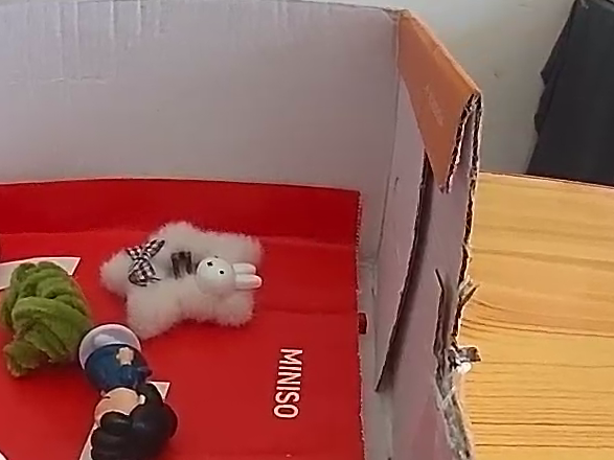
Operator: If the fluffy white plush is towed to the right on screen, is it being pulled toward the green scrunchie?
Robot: no
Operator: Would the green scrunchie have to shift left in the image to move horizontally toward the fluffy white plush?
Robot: no
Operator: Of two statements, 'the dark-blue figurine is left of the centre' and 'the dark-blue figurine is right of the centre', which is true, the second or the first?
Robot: the first
